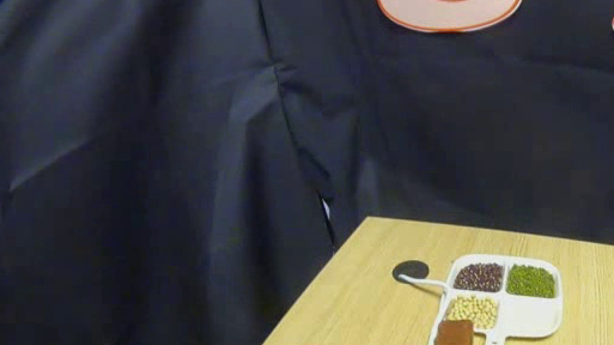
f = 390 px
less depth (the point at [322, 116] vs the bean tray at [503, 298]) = bean tray at [503, 298]
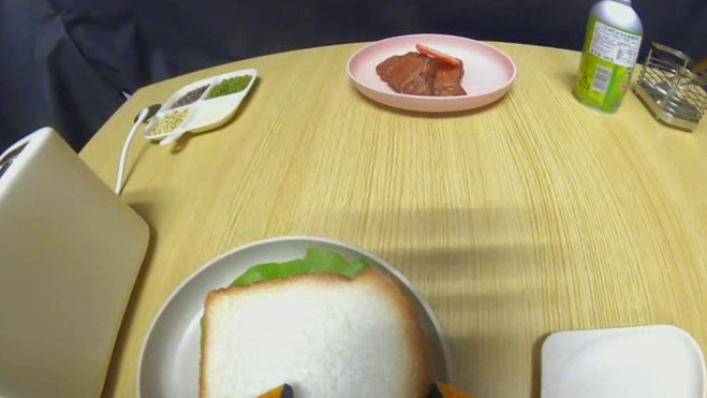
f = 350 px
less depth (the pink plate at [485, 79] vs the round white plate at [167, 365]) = round white plate
